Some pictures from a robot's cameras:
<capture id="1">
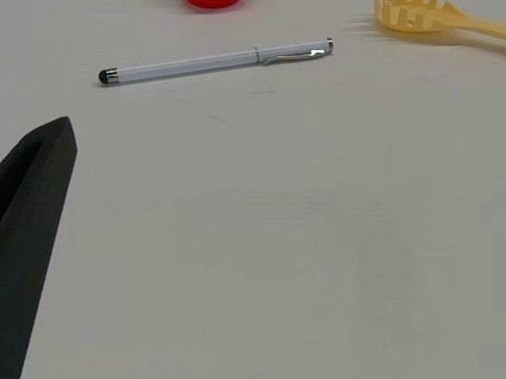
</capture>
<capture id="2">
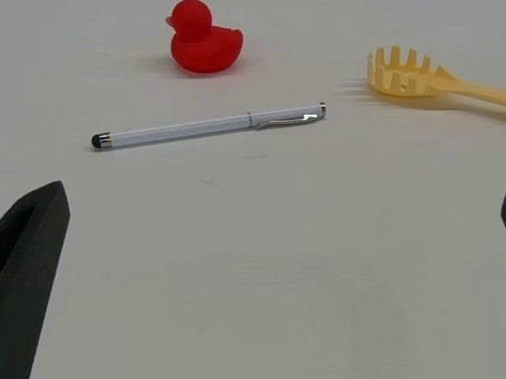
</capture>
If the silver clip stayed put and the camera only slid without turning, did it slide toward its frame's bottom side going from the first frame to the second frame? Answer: no
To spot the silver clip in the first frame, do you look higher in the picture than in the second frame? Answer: yes
